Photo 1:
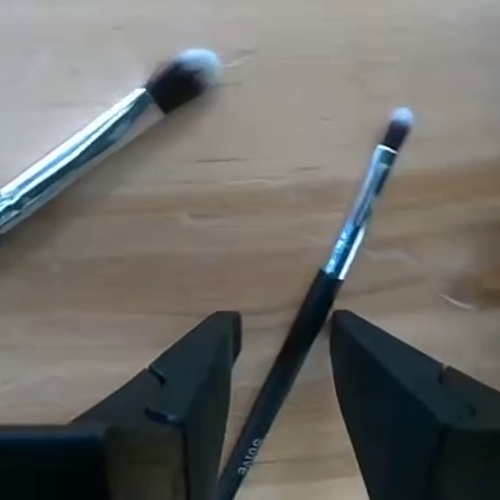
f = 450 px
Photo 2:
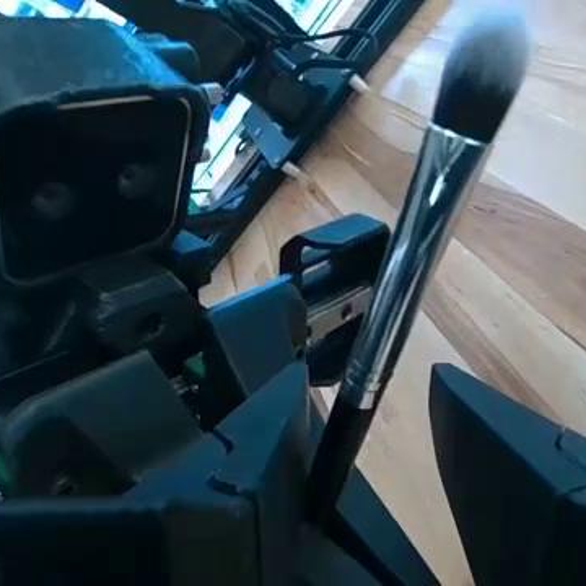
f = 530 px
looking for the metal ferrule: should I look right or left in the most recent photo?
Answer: right
